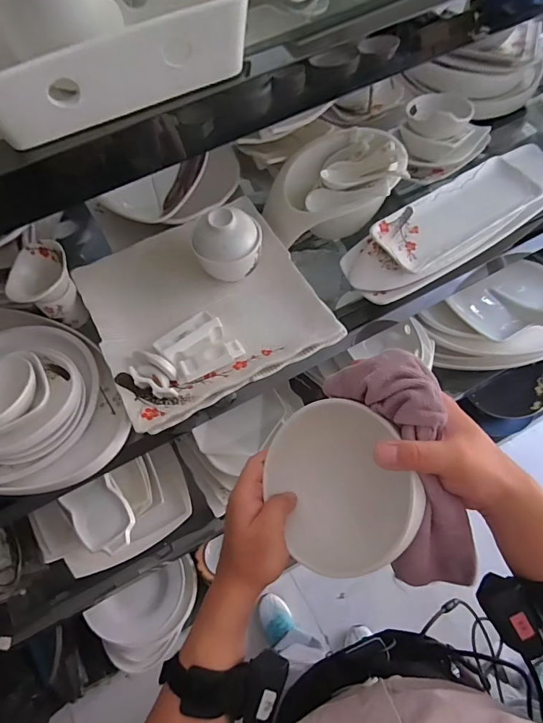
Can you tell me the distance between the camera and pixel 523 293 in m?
1.028

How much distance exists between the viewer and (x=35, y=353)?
63.8 centimetres

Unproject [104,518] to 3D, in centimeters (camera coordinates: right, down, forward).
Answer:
(-32.6, 31.4, 81.2)

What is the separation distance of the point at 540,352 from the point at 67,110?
3.154 ft

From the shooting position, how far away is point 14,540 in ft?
2.773

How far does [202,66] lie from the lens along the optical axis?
42.7 centimetres

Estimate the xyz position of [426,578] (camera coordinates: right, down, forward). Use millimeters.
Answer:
(146, 204, 356)

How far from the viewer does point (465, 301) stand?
1021 mm

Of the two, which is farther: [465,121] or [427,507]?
[465,121]

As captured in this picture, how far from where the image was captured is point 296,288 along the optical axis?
686 millimetres

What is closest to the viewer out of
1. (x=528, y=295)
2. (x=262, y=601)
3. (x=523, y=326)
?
(x=523, y=326)

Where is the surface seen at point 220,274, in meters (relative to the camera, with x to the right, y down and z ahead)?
(-0.076, -0.127, 0.685)

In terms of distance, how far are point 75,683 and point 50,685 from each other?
0.067 metres

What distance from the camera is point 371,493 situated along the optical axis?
0.395 metres

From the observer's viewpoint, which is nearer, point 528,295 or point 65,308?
point 65,308

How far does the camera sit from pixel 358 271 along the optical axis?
0.731 m

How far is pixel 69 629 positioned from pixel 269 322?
1.181 meters

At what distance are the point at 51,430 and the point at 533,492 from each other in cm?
60.8

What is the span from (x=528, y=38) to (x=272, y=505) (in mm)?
1095

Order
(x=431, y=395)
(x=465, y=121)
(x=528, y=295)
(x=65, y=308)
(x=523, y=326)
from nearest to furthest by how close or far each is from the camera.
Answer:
(x=431, y=395), (x=65, y=308), (x=465, y=121), (x=523, y=326), (x=528, y=295)

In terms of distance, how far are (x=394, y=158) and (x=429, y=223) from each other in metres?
0.116

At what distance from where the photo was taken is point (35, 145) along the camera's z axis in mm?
414

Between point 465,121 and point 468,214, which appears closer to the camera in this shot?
point 468,214
